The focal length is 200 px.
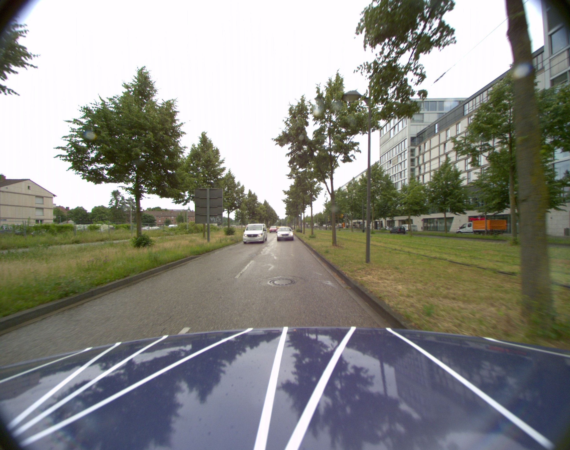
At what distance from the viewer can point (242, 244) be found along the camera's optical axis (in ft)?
60.8

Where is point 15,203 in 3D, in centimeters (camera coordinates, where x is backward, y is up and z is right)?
(-4341, 521, -5874)

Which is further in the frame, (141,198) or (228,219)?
(228,219)

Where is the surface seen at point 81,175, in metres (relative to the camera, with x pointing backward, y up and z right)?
(-10.49, 2.72, -10.75)

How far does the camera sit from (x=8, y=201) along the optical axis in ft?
138

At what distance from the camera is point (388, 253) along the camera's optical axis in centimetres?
1051

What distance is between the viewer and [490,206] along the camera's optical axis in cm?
2489

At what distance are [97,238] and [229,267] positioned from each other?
19574 mm

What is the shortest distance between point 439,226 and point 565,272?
5514 cm

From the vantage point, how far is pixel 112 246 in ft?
43.2

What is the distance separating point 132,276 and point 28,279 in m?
2.06

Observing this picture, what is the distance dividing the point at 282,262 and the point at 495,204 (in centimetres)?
2864

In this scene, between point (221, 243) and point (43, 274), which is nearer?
point (43, 274)

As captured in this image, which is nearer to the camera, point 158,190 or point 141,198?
point 141,198

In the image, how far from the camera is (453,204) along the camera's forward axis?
2938cm

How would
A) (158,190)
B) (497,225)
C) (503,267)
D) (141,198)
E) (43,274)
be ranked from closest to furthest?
(43,274) → (503,267) → (141,198) → (158,190) → (497,225)

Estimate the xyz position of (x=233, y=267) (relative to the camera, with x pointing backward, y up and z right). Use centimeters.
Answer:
(-830, -167, -217)

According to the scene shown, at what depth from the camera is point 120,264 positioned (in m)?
7.10

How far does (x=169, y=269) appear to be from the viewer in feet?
25.4

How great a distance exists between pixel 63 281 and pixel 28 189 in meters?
67.8

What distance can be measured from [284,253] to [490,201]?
30.1 m

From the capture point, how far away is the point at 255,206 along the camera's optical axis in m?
51.1

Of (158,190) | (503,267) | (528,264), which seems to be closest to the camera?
(528,264)
